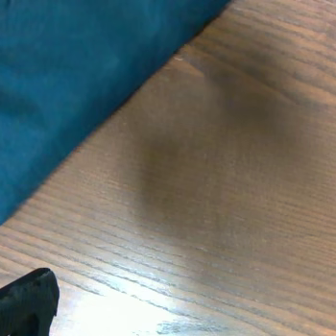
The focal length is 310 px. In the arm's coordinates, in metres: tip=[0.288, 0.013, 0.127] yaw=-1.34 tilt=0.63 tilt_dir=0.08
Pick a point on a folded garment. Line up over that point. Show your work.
Folded garment: pixel (22, 87)
Spot straight below the gripper: (183, 250)
Gap right in the image ~ -0.110 m
Gap up in the image ~ 0.106 m
Image right, in the arm's axes = (cos(yaw), sin(yaw)) = (cos(-1.34), sin(-1.34)) = (0.229, -0.973)
Image up, in the arm's axes = (-sin(yaw), cos(yaw)) = (0.973, 0.229)
Move = gap right * image right + gap up * image up = -0.110 * (0.229, -0.973) + 0.106 * (0.973, 0.229) = (0.078, 0.131) m
Target = tip + move = (0.288, 0.013) + (0.078, 0.131) = (0.366, 0.144) m
Distance to move = sqrt(0.078**2 + 0.131**2) = 0.152 m
Lined up to begin with (within 0.02 m)? 0.152 >= 0.02, so no
